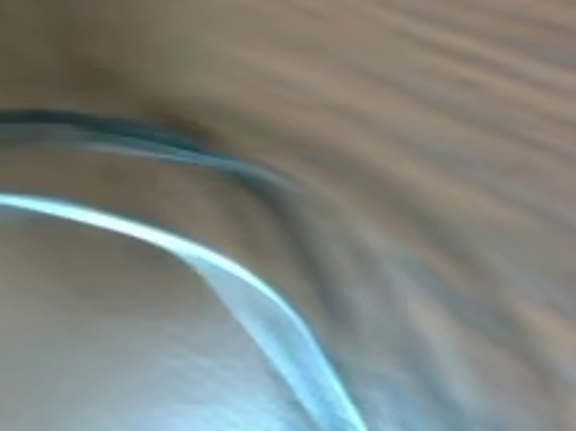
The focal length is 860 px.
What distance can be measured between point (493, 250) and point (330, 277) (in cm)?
4.2

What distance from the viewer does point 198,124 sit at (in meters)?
0.270

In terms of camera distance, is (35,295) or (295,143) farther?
(35,295)

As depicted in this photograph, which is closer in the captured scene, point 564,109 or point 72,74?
point 564,109

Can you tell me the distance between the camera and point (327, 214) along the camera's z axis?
0.832 feet

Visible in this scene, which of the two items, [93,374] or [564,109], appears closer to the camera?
[564,109]

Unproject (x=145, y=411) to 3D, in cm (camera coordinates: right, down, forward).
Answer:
(-4.5, 6.2, 26.7)

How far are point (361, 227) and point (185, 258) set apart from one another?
0.179 ft

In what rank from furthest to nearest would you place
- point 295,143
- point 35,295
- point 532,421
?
point 35,295, point 295,143, point 532,421

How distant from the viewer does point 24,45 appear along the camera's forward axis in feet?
0.970

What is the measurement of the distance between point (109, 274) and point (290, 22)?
0.313 ft

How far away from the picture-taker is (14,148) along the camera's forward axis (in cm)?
29.3

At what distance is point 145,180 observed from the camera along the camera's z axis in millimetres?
274

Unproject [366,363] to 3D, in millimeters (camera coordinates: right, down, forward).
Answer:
(20, 41, 246)

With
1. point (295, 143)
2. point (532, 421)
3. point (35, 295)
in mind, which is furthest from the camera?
point (35, 295)

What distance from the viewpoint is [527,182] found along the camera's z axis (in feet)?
0.779

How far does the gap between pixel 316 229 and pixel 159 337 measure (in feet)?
0.197

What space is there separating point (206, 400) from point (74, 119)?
0.104m

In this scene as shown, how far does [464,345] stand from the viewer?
9.38 inches

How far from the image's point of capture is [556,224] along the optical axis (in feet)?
0.768

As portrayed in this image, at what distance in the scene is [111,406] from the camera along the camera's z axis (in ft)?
0.892

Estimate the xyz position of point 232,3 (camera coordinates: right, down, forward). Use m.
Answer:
(-0.018, -0.064, 0.269)
